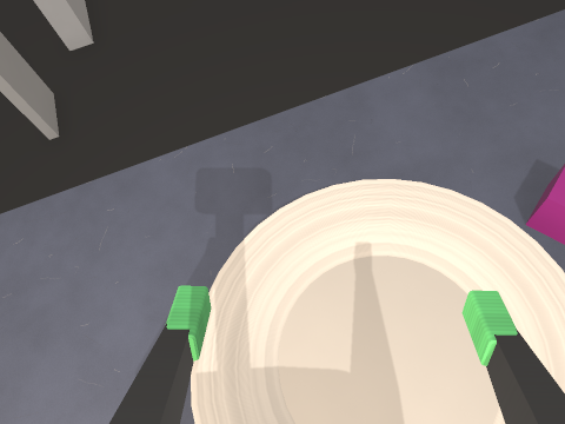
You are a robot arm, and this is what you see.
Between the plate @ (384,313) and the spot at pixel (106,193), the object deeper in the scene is the spot at pixel (106,193).
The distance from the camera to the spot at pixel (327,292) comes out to 27 cm.
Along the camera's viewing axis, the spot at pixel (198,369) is 25 cm out.
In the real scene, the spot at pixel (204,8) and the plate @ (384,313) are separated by 184 cm, point to point.
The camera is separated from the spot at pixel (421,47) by 156 cm.
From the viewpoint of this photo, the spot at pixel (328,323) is 26 cm away.
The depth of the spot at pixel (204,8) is 182 cm.
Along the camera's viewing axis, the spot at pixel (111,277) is 30 cm out.
